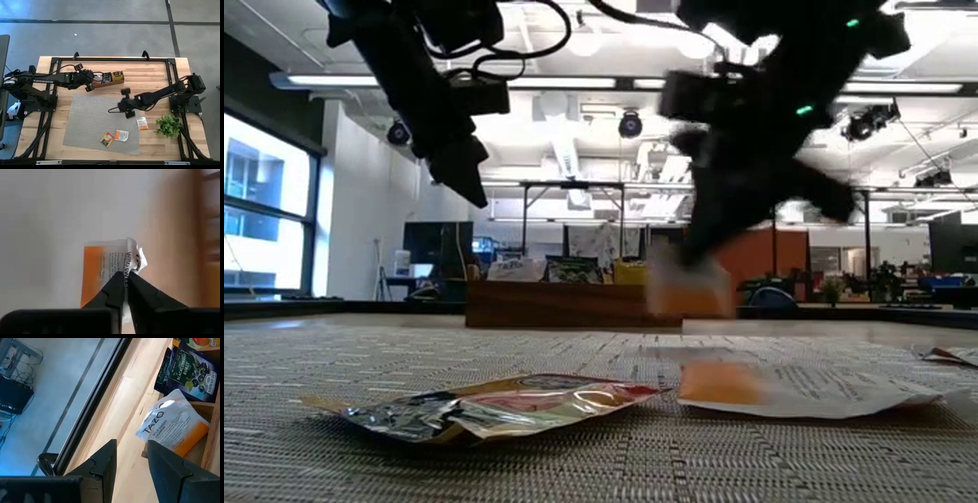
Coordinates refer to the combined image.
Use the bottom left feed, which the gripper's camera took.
Looking through the camera, the spot at pixel [8, 352] is about 255.3 cm away.
Along the optical axis, the spot at pixel [43, 416] is offset behind the white-and-orange sachet at [172, 427] by 196.2 cm.
The range from the camera to the spot at pixel [193, 443] is 19.5 cm.
The range from the camera to the spot at pixel [181, 461] is 7.1 cm.
